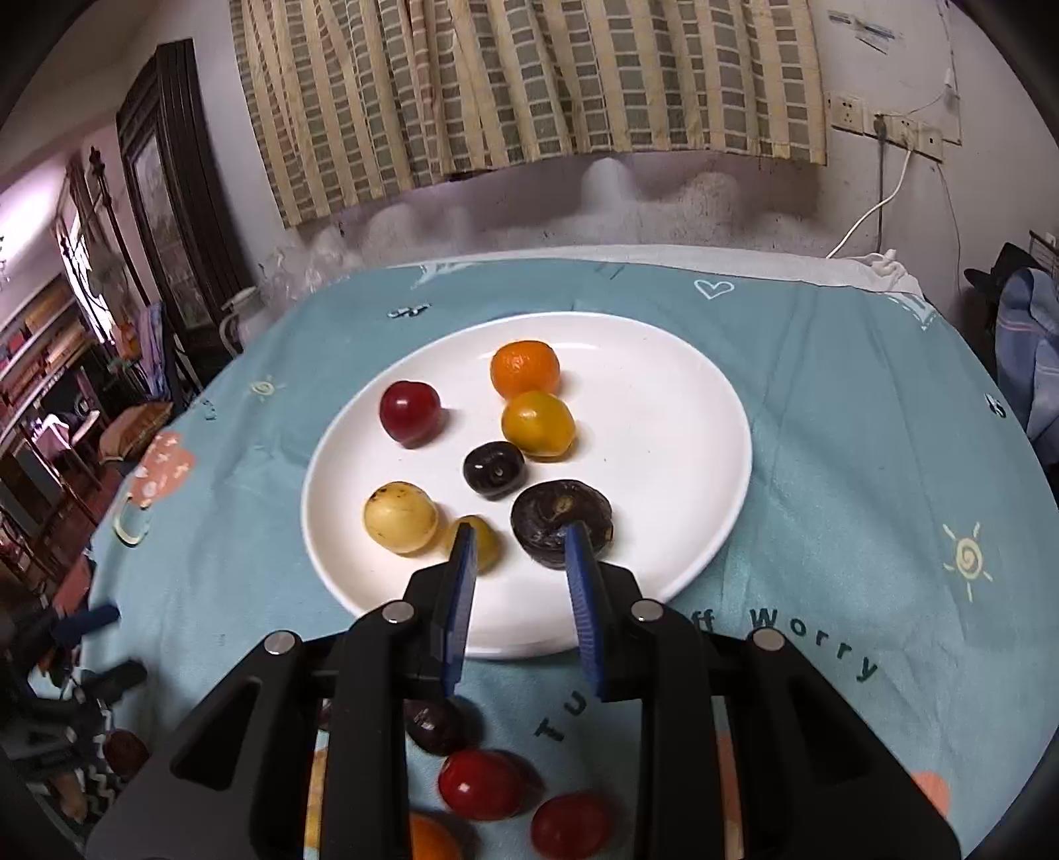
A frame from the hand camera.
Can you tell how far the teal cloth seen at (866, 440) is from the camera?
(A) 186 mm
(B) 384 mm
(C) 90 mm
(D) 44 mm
A

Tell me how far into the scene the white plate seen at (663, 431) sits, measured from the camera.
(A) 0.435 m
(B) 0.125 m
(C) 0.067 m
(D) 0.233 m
D

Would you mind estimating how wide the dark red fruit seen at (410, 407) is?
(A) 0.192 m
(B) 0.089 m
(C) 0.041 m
C

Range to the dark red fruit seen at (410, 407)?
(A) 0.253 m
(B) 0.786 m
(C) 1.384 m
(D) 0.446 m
A

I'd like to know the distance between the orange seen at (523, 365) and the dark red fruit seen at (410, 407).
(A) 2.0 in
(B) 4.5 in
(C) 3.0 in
C

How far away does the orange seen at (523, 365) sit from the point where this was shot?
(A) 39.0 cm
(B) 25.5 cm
B

